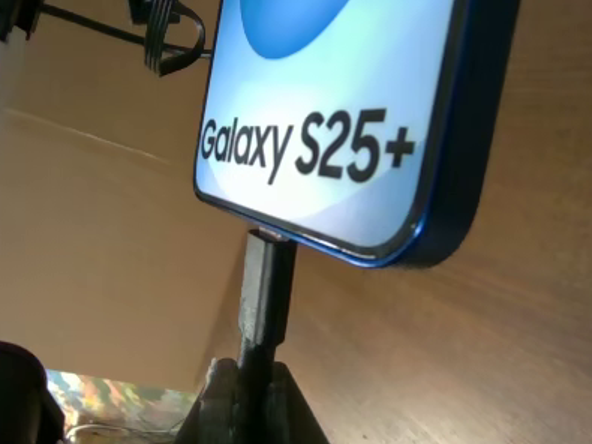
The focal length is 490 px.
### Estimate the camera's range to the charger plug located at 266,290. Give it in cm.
Approximately 8.9 cm

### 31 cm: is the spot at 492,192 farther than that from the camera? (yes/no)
Yes

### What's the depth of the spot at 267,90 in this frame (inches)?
Approximately 3.4 in

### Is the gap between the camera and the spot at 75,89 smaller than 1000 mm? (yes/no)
Yes

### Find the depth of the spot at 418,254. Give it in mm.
Approximately 57 mm

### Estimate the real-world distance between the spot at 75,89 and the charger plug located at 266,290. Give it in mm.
Approximately 771 mm

